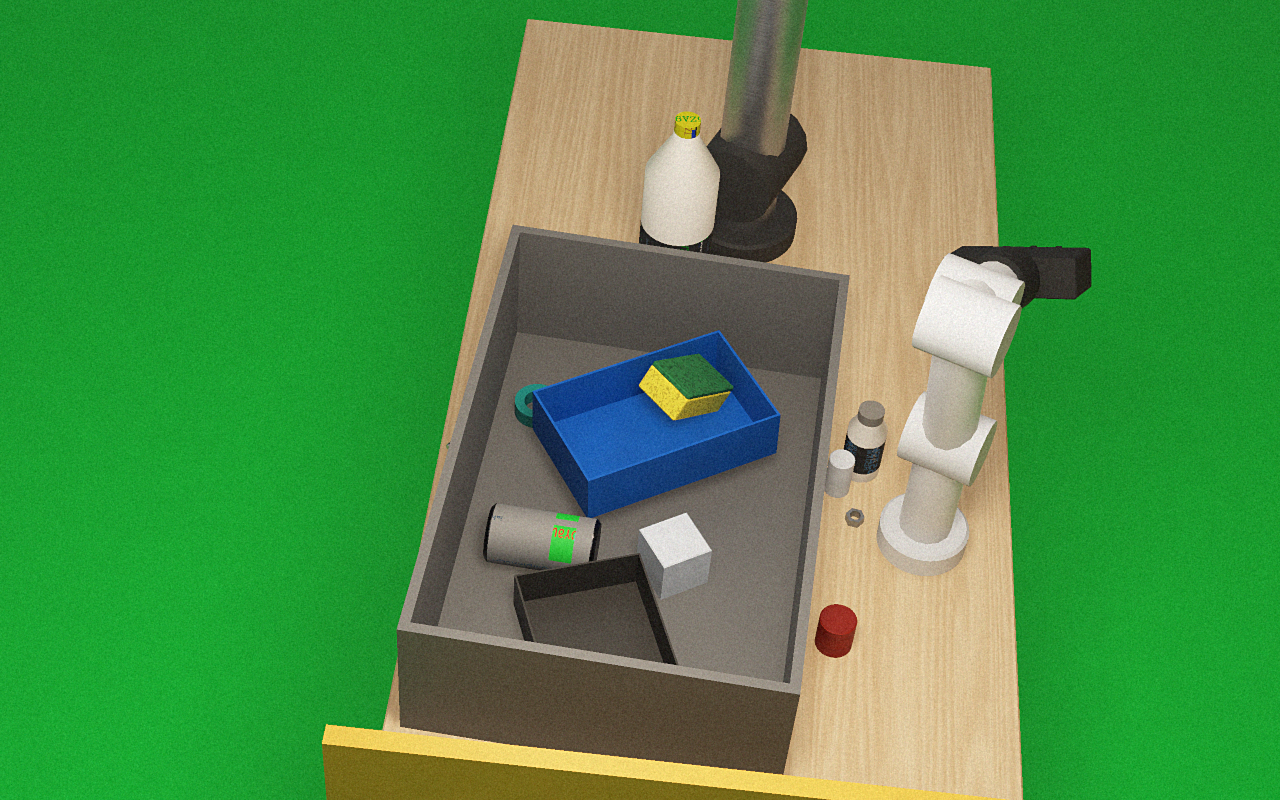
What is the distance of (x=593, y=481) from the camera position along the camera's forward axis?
2.284 m

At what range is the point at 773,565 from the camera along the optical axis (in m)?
2.355

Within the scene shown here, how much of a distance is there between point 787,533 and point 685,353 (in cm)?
24.3

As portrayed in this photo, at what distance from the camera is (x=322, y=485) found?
338.8 centimetres

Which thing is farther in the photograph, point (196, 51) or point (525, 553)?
point (196, 51)

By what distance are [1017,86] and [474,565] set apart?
2258 millimetres

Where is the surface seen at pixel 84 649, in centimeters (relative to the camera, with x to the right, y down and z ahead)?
(-83.4, 37.4, 314.2)

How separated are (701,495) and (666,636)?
9.79 inches

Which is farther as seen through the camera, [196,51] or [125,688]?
[196,51]

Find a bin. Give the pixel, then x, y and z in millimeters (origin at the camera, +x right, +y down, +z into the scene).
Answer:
[639, 439], at (-1, 45, 2407)

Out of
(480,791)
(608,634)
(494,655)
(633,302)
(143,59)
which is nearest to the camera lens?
(480,791)

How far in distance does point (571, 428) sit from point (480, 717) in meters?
0.407

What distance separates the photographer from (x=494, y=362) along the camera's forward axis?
240.5cm

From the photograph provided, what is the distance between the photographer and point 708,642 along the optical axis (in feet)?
7.468

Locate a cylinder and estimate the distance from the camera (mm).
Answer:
(835, 630), 2246 mm

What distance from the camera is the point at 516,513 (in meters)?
2.297

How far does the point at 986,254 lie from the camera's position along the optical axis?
2254mm

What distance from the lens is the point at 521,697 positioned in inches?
83.02

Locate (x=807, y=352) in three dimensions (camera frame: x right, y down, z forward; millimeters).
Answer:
(202, -57, 2528)
